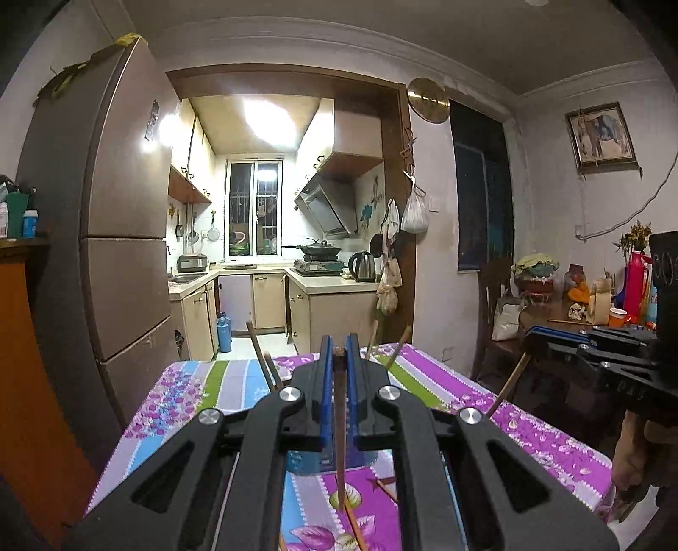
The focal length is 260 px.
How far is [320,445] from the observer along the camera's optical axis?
66 mm

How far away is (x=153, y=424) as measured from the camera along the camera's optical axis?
1.163 ft

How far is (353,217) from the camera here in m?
2.282

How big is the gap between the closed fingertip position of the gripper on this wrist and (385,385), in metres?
0.046

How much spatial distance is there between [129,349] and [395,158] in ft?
5.530

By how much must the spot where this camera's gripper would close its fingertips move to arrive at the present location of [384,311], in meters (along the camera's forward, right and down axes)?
(1.442, 0.270, 0.152)

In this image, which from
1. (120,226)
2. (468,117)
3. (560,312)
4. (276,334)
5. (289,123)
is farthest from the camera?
(276,334)

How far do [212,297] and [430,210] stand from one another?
81.28 inches

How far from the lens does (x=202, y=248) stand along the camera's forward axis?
3.032 m

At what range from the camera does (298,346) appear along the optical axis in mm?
2279

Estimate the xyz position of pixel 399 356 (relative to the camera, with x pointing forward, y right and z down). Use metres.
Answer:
(0.743, 0.177, 0.226)

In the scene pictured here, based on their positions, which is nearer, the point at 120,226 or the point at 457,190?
the point at 120,226

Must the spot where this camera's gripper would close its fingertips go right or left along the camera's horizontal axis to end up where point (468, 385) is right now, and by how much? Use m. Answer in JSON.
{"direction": "right", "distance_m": 0.306}

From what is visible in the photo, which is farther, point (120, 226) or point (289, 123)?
point (289, 123)

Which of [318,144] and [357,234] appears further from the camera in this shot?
[357,234]

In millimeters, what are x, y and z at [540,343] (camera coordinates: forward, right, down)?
(137, 140, 43)

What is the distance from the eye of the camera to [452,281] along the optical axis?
1.599m

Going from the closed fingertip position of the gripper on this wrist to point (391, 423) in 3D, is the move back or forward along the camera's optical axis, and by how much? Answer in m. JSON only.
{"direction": "back", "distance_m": 0.060}

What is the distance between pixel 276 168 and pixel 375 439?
3.741 metres

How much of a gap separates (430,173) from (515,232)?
3.680 feet

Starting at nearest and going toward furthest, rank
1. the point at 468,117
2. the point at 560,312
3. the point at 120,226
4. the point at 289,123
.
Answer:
the point at 120,226, the point at 560,312, the point at 468,117, the point at 289,123

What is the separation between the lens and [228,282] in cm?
280.5

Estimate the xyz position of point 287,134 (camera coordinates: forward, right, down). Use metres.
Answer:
(2.578, -0.590, -1.660)

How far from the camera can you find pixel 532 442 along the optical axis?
28.9cm

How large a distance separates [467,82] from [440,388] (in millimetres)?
2259

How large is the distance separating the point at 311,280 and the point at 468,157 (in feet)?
5.000

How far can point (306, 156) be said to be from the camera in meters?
2.469
